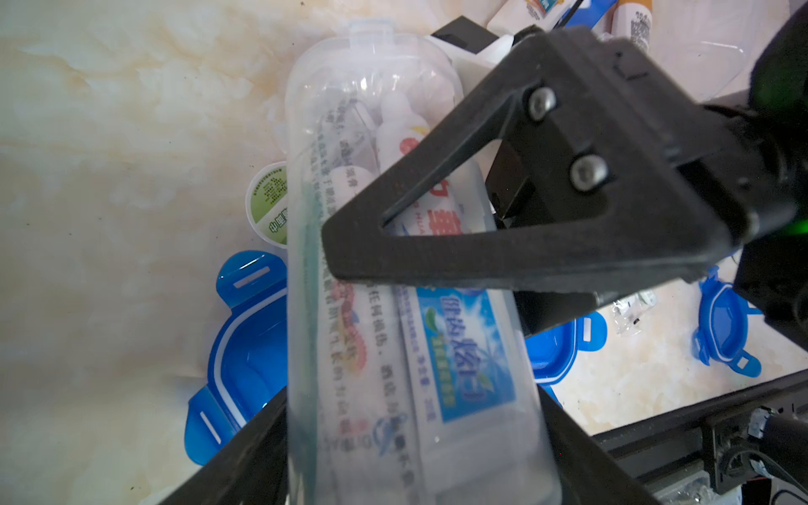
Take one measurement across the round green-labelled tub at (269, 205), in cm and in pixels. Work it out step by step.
Physical size ≈ 3.9 cm
Edges: (266, 167), (266, 241)
Apparent size = 241 - 167 = 74 px
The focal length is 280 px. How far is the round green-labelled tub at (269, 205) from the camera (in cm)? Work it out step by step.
Distance = focal length · physical size / apparent size = 280 · 3.9 / 74 = 14.8 cm
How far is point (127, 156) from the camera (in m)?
0.139
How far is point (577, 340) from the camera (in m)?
0.233
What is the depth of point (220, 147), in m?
0.154
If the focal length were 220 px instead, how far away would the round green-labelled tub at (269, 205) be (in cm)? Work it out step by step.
Distance = focal length · physical size / apparent size = 220 · 3.9 / 74 = 11.6 cm
